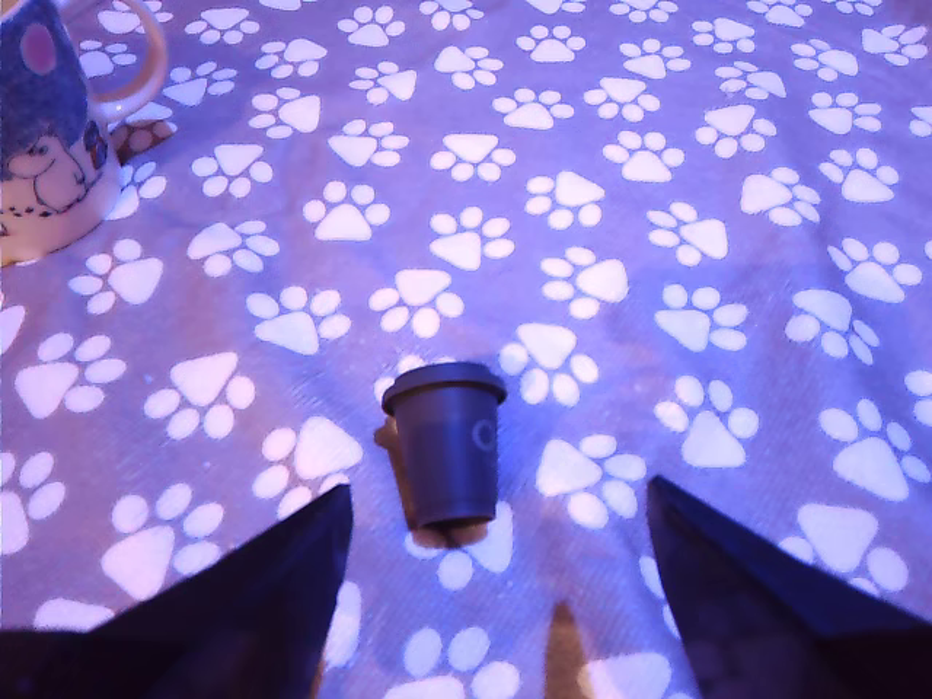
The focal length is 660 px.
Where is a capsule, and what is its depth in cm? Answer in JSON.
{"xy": [444, 444], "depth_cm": 17.4}
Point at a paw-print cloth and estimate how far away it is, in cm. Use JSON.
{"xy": [730, 220], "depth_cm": 25.5}
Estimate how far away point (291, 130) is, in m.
0.280
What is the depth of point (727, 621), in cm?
9.3
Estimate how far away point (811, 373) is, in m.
0.214
